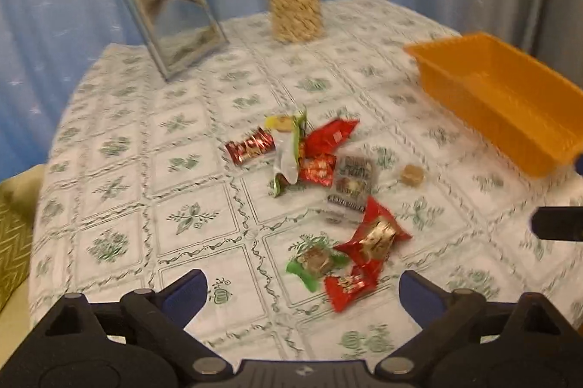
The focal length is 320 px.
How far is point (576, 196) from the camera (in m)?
0.279
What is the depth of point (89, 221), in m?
0.305
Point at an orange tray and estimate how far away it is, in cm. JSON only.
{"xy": [540, 118], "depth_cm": 37.8}
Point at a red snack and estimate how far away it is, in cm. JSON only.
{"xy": [317, 169], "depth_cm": 31.3}
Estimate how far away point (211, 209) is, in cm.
30.7
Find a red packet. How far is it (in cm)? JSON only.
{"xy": [346, 289], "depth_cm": 22.9}
